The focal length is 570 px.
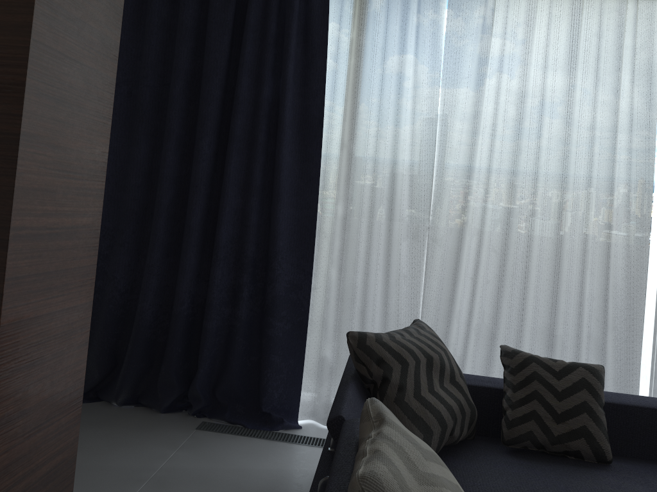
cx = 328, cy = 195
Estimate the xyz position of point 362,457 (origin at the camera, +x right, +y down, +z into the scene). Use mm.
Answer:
(68, 532, 1149)

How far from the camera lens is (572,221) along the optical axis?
2973 millimetres

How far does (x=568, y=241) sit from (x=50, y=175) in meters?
2.47

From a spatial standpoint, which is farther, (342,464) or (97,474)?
(97,474)

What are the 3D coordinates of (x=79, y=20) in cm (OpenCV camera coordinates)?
(-74, -53, 170)

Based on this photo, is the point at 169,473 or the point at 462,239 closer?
the point at 169,473

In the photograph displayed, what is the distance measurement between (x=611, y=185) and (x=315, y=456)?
198 centimetres

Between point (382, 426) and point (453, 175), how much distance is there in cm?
196

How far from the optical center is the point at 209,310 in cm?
302

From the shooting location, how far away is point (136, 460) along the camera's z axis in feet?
8.10

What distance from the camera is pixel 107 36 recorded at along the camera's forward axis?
1858 mm

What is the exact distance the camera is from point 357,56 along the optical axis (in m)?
3.06

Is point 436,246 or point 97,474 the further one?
point 436,246

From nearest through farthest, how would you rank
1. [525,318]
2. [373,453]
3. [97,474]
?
[373,453] → [97,474] → [525,318]

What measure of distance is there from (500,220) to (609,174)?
59 centimetres

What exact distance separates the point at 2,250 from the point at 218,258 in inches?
62.6

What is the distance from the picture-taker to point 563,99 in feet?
9.67

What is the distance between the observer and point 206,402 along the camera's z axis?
305cm

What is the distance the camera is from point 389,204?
9.89ft

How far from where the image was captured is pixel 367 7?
10.1 feet

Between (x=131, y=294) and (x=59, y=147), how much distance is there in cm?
169

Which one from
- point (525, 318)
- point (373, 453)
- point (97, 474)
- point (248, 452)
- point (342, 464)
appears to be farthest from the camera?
point (525, 318)

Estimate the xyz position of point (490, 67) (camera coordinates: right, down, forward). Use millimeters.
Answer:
(874, -691, 3057)
